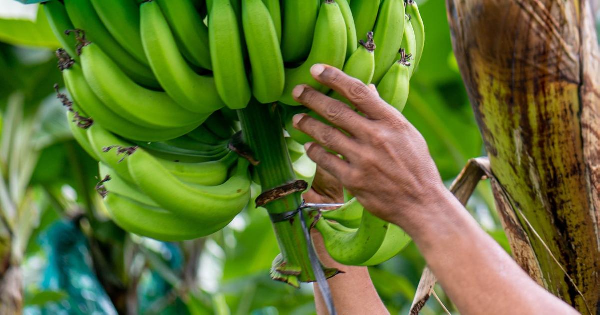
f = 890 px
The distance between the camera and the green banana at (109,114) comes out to 0.958 metres.
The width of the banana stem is 0.041 metres.
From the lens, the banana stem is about 0.965 metres away.
